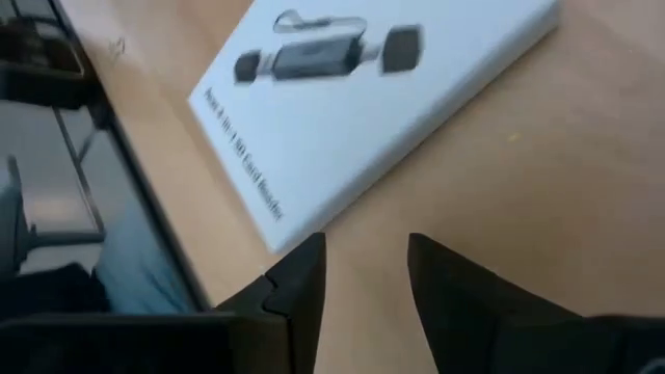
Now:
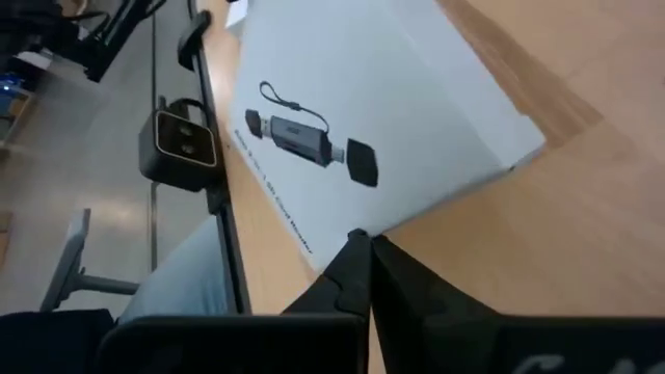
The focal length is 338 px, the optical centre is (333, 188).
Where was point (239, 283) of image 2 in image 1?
[143, 182]
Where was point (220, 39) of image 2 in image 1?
out of view
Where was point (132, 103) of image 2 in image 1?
hidden
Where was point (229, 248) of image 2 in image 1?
[125, 156]
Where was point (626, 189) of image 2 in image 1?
out of view
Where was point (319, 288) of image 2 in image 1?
on the gripper
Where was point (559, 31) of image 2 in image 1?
out of view
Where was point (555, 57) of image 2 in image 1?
out of view
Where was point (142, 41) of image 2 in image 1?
out of view
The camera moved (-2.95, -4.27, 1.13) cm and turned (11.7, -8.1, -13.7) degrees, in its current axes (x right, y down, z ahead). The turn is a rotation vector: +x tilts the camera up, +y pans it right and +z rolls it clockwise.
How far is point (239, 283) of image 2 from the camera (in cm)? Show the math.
Match in image 1: (143, 182)
Lens distortion: small
With the camera's turn undone = (143, 182) rotated by (-11.7, 8.1, 13.7) degrees = (199, 212)
Shift in y = 212 - 283 = -71 px
Pixels from centre = 212 - 188 = 24 px
Depth = (focal length * move down - pixels from centre * move ahead) / shift = (338 * (-4.27) - 24 * 1.13) / (-71) = (-1443.26 - 27.12) / (-71) = -1470.38 / (-71) = 20.7 cm
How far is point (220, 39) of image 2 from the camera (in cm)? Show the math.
Match in image 1: out of view, so can't triangulate
Depth by eye: about 32.5 cm
